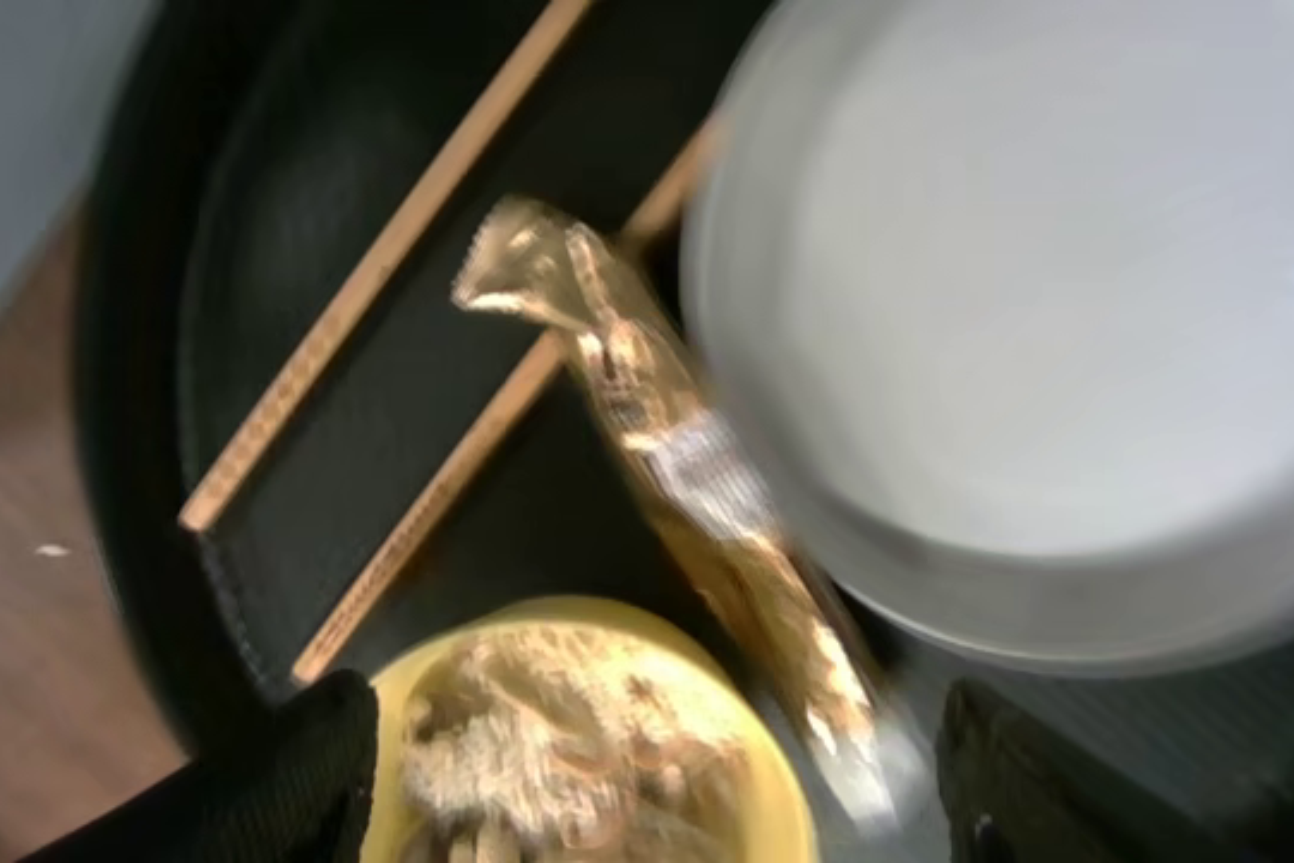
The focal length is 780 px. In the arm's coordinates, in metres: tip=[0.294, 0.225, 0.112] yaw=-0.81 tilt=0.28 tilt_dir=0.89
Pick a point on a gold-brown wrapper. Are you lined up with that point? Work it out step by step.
Gold-brown wrapper: pixel (660, 456)
Going straight down, the gripper lands at: (668, 514)
Gap right in the image ≈ -0.001 m
Gap up in the image ≈ 0.016 m
Image right, in the arm's axes = (cos(yaw), sin(yaw)) = (cos(-0.81), sin(-0.81)) = (0.689, -0.724)
Image up, in the arm's axes = (-sin(yaw), cos(yaw)) = (0.724, 0.689)
Move = gap right × image right + gap up × image up = -0.001 × (0.689, -0.724) + 0.016 × (0.724, 0.689) = (0.011, 0.012) m
Target = tip + move = (0.294, 0.225) + (0.011, 0.012) = (0.305, 0.237) m
Length of the move = √(0.011² + 0.012²) = 0.016 m
Lined up (within 0.02 m)? 0.016 < 0.02, so yes
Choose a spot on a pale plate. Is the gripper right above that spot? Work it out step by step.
Pale plate: pixel (1069, 312)
Going straight down, the gripper lands at: (668, 514)
Gap right in the image ≈ 0.101 m
Gap up in the image ≈ 0.049 m
Image right, in the arm's axes = (cos(yaw), sin(yaw)) = (cos(-0.81), sin(-0.81)) = (0.689, -0.724)
Image up, in the arm's axes = (-sin(yaw), cos(yaw)) = (0.724, 0.689)
Move = gap right × image right + gap up × image up = 0.101 × (0.689, -0.724) + 0.049 × (0.724, 0.689) = (0.105, -0.039) m
Target = tip + move = (0.294, 0.225) + (0.105, -0.039) = (0.399, 0.186) m
Length of the move = √(0.105² + (-0.039)²) = 0.112 m
Lined up (within 0.02 m)? 0.112 ≥ 0.02, so no
